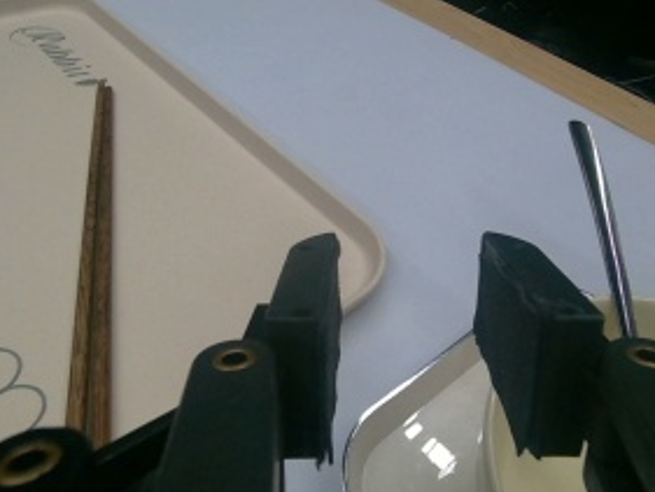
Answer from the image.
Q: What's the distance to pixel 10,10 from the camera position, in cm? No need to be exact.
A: around 41 cm
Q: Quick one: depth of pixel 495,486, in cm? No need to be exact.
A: around 13 cm
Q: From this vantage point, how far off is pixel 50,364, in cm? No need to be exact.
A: around 22 cm
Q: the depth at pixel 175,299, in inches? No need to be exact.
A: around 9 in
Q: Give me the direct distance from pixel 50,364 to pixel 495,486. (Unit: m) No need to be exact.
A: around 0.18 m
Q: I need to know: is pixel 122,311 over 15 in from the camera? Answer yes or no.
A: no
